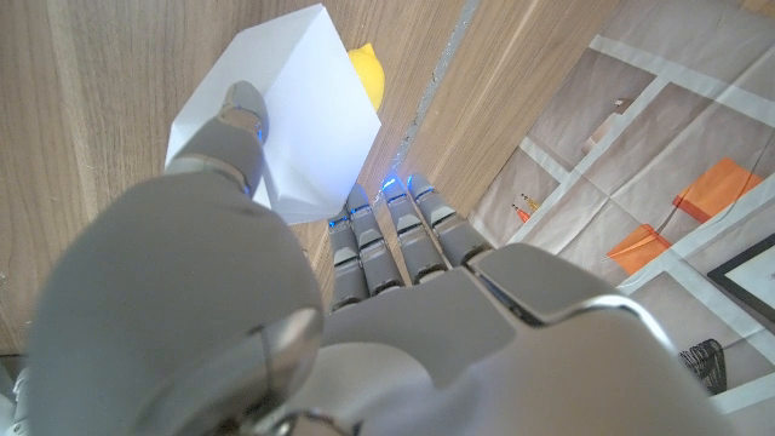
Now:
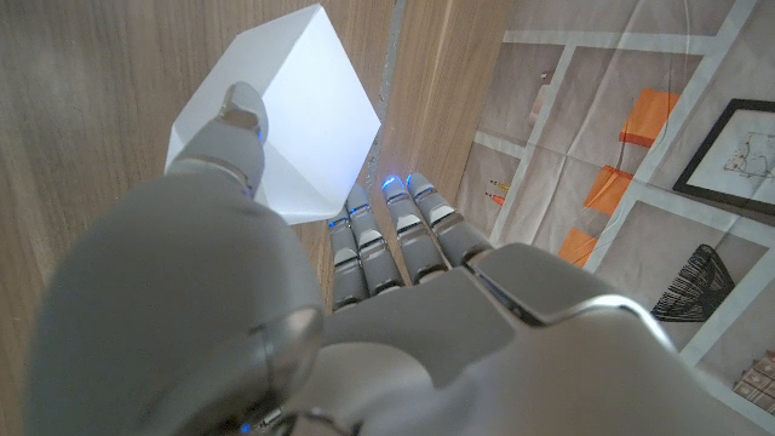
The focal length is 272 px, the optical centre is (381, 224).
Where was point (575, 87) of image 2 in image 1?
[649, 128]
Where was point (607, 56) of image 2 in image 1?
[700, 105]
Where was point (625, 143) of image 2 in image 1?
[677, 208]
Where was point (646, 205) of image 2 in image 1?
[671, 279]
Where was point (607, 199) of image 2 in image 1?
[633, 257]
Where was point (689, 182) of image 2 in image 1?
[728, 274]
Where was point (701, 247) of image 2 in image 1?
[710, 341]
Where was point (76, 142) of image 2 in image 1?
[122, 50]
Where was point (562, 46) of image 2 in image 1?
[653, 76]
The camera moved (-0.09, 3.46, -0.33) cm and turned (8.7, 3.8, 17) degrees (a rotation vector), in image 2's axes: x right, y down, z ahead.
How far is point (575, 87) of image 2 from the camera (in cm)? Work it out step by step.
Match in image 1: (649, 128)
Lens distortion: small, but non-square pixels can throw off triangulation
Depth: about 42.3 cm
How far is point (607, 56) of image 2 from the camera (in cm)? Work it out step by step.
Match in image 1: (700, 105)
Lens distortion: small, but non-square pixels can throw off triangulation
Depth: about 39.0 cm
